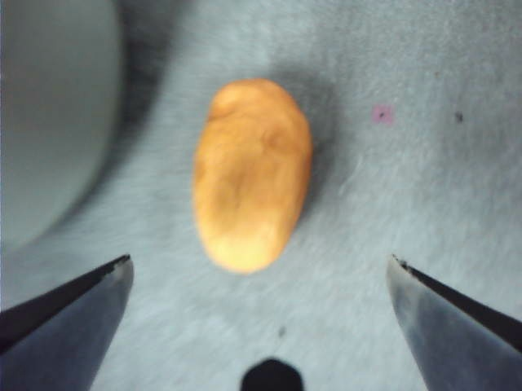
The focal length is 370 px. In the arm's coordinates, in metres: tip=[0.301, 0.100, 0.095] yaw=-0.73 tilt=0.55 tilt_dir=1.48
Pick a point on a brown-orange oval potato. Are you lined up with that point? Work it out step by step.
Brown-orange oval potato: at (253, 159)
Going straight down, the gripper lands at: (315, 248)
Offset right in the image ≈ -0.016 m
Offset up in the image ≈ 0.043 m
Image right, in the arm's axes = (cos(yaw), sin(yaw)) = (cos(-0.73), sin(-0.73)) = (0.745, -0.667)
Image up, in the arm's axes = (-sin(yaw), cos(yaw)) = (0.667, 0.745)
Move = offset right × image right + offset up × image up = -0.016 × (0.745, -0.667) + 0.043 × (0.667, 0.745) = (0.017, 0.043) m
Target = tip + move = (0.301, 0.100) + (0.017, 0.043) = (0.318, 0.143) m
Length of the move = √(0.017² + 0.043²) = 0.046 m
Lined up (within 0.02 m)? 0.046 ≥ 0.02, so no
